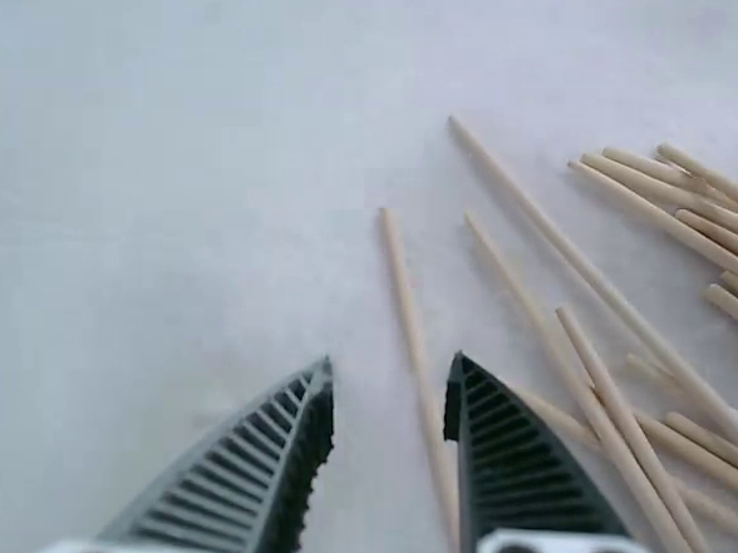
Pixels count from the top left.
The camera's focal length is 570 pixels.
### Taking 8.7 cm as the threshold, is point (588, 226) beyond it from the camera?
Yes

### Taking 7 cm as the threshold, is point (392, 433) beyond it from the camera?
Yes

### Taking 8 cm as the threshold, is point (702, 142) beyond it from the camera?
Yes

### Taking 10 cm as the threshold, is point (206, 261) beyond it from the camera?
Yes

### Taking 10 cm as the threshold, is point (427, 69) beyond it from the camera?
Yes

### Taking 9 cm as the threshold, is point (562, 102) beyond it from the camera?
Yes

